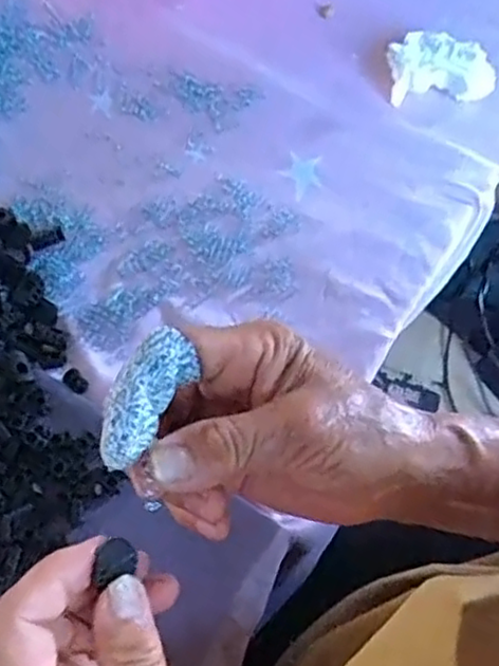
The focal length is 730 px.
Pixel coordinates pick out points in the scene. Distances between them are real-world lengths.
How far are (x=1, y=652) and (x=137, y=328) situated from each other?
0.832 feet

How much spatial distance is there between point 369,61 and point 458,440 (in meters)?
0.376

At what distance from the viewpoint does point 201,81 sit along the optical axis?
0.547 metres

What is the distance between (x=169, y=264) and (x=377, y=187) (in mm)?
151

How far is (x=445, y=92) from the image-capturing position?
0.555 metres

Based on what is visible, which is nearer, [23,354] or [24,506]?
[24,506]

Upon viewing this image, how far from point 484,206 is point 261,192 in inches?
5.95

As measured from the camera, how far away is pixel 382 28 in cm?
58.6

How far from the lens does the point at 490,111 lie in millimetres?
552

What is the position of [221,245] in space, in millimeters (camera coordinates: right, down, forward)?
(-19, -55, 479)

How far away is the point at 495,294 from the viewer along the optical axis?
854 mm

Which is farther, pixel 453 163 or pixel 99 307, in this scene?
pixel 453 163

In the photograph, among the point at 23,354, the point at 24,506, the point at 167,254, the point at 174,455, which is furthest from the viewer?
the point at 167,254

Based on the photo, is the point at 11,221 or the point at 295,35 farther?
the point at 295,35

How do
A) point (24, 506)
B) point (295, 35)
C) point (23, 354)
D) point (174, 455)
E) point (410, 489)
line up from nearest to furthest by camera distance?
1. point (174, 455)
2. point (410, 489)
3. point (24, 506)
4. point (23, 354)
5. point (295, 35)

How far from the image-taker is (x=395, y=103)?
1.821 ft

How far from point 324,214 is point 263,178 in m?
0.049

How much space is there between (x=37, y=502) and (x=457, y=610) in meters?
0.214

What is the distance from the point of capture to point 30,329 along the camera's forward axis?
0.428 m

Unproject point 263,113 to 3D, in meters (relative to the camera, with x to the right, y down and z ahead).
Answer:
(0.008, -0.153, 0.538)

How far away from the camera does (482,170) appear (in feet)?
1.729

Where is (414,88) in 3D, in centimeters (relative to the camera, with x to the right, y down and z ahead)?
(11.4, -17.0, 55.0)

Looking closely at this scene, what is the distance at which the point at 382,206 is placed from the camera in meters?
0.504
